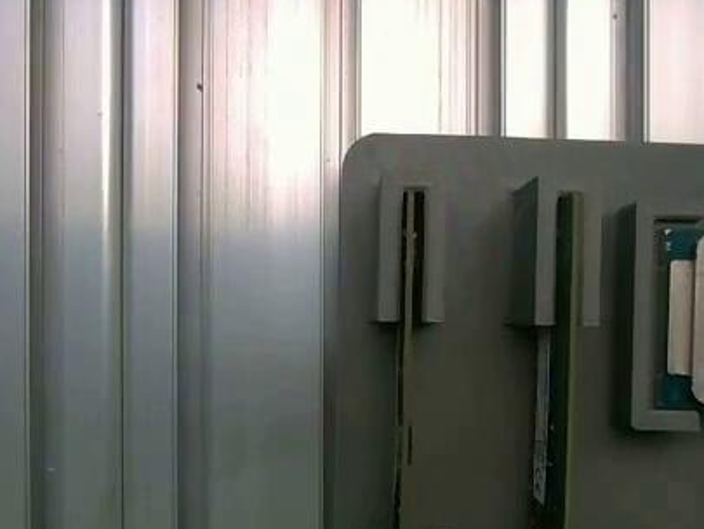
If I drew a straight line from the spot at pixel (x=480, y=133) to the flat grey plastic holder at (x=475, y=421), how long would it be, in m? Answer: 0.08 metres
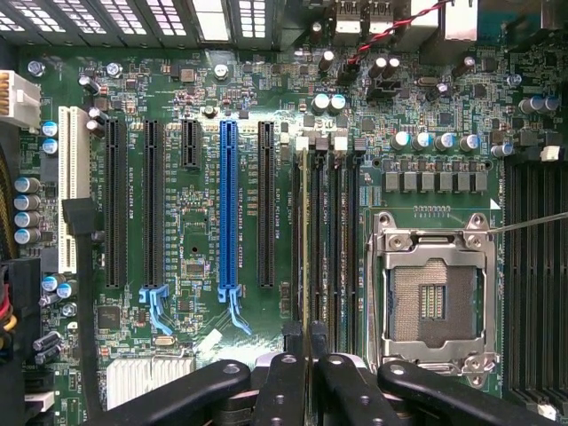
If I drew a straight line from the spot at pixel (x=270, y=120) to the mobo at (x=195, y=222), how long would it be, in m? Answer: 0.07 metres
